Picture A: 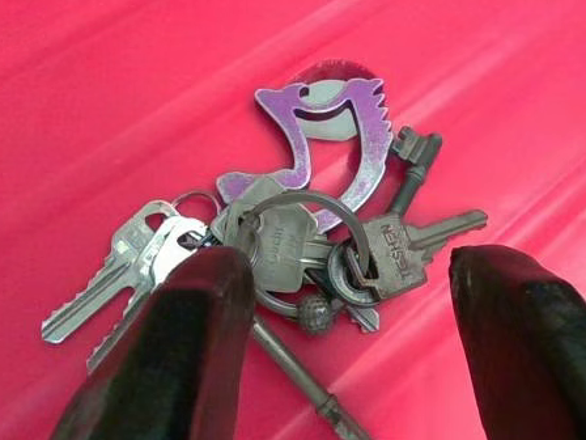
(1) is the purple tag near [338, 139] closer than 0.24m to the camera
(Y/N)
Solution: Y
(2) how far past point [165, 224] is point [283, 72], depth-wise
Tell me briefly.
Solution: Point [283, 72] is 0.022m farther back.
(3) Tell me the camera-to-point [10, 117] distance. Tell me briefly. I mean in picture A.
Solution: Point [10, 117] sits about 0.161m away.
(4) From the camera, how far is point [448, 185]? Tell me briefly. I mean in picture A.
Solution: About 0.157m from the camera.
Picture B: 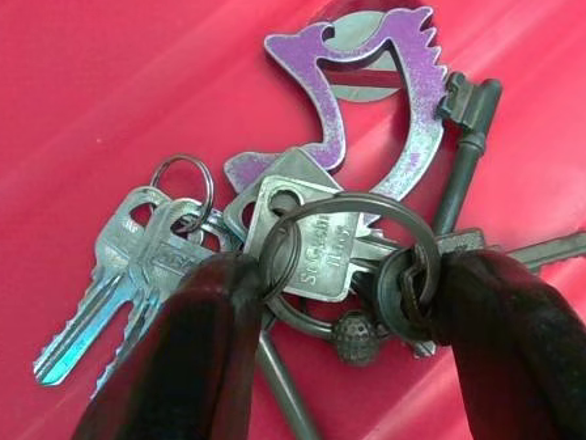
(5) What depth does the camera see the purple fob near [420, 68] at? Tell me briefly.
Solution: About 0.120m.
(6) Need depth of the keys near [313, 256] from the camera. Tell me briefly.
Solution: Estimated at 0.115m.
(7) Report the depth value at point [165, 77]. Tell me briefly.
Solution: It's roughly 0.128m from the lens.
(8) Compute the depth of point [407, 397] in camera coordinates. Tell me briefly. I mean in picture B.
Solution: 0.110m.
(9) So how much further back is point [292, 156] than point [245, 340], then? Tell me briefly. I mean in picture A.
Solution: It's 0.068m deeper.
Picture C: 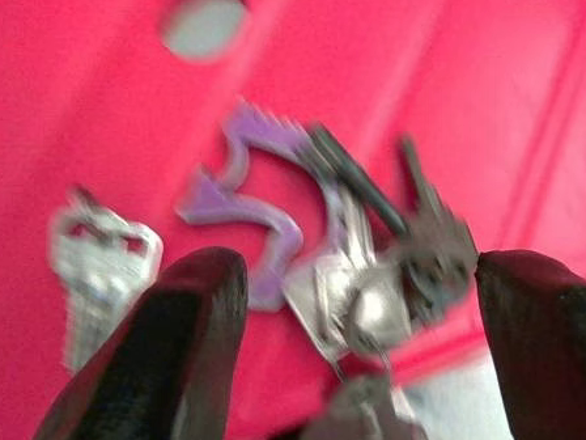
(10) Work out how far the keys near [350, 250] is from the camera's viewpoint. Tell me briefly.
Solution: That's 0.143m.
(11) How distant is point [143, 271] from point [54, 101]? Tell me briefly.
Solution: It's about 0.063m.
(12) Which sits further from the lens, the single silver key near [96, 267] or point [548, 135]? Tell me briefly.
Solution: Point [548, 135].
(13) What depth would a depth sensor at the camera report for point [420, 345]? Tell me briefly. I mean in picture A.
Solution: About 0.141m.
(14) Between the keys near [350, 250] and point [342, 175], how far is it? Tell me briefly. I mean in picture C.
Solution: My estimate is 0.022m.
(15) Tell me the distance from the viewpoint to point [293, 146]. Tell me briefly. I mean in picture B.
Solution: 0.122m.
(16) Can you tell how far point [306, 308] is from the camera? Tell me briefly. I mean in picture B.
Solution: Point [306, 308] sits about 0.112m away.
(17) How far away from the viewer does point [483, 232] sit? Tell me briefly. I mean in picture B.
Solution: It's about 0.112m away.
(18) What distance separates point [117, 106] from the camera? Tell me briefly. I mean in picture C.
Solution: Around 0.167m.
